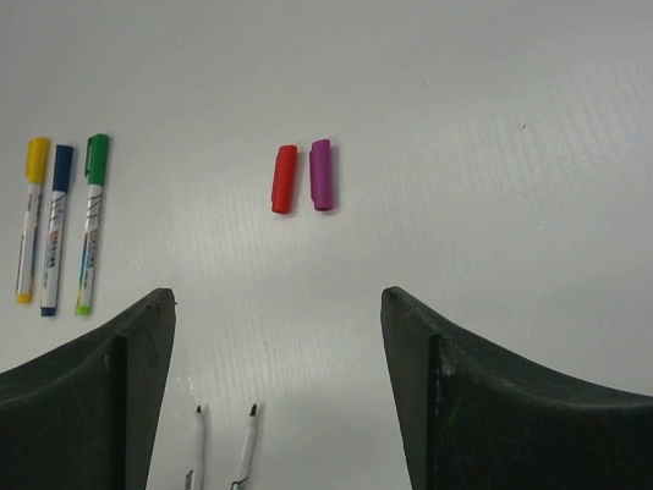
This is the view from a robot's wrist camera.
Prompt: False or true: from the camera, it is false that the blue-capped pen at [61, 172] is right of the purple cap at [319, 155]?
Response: True

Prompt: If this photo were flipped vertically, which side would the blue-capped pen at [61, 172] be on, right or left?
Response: Left

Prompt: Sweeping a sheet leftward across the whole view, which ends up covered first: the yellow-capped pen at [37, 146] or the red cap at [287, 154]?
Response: The red cap

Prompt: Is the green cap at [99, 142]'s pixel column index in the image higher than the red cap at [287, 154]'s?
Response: No

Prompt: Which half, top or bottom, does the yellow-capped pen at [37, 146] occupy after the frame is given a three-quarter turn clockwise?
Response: Bottom

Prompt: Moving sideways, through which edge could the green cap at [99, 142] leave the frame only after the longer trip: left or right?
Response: Right

